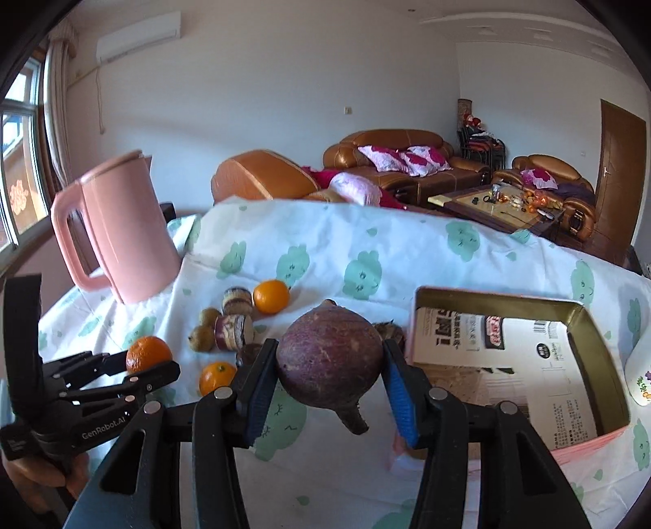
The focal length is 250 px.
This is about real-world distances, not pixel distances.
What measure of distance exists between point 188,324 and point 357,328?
0.232 metres

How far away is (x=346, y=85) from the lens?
7.109 feet

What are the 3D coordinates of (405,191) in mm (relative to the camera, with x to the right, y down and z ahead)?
(666, -765, 1995)

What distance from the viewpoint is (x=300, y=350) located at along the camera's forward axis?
95 millimetres

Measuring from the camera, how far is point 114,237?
0.823 ft

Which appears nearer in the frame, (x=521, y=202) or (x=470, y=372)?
(x=470, y=372)

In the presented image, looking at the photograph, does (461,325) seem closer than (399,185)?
Yes

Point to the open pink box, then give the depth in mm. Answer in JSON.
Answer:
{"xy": [505, 354], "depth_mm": 183}

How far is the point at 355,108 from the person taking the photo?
2.369m

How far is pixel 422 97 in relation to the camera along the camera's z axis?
271.7 centimetres

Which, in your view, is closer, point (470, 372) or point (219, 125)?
point (470, 372)

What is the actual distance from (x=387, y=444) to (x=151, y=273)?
370 mm

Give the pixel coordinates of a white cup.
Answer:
(643, 374)

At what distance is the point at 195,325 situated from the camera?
0.253 m

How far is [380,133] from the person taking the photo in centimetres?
245.2

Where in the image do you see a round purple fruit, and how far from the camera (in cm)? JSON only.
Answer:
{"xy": [330, 352], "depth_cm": 9.2}

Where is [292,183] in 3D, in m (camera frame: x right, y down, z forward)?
(-0.173, -0.464, 1.130)

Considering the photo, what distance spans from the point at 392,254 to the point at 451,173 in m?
2.818

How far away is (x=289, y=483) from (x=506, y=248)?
0.309 m

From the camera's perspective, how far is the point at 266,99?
1853 millimetres
